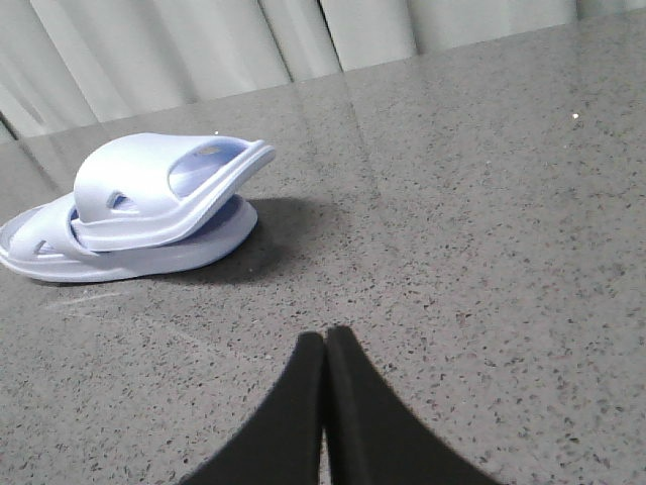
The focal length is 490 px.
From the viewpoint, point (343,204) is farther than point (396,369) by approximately thirteen centimetres.
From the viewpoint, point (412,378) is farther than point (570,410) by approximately four centimetres.
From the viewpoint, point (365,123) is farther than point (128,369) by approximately seventeen centimetres.
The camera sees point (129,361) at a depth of thirty-one centimetres.
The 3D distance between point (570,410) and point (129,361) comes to twenty-five centimetres.
